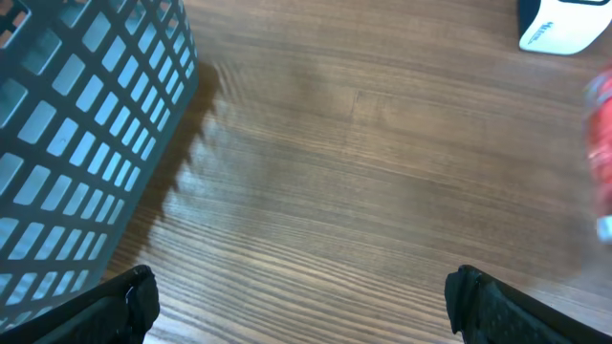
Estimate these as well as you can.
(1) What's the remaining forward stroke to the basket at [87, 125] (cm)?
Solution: 15.1 cm.
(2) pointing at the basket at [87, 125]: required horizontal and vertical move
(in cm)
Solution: 16.4 cm to the left, then 0.3 cm up.
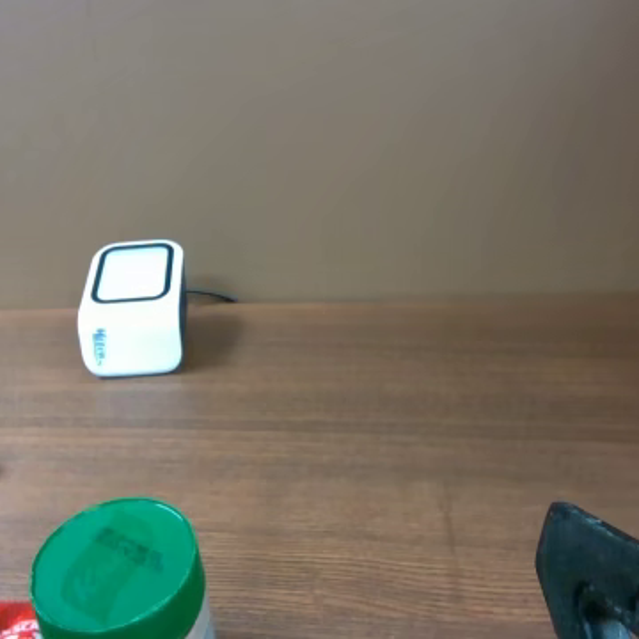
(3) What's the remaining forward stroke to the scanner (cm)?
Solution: 38.3 cm.
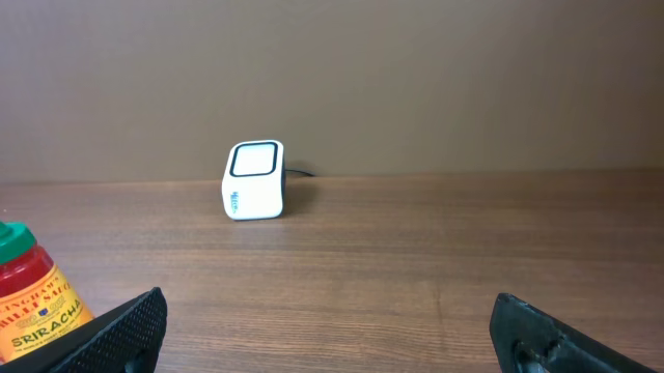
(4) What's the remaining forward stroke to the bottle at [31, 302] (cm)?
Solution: 9.5 cm.
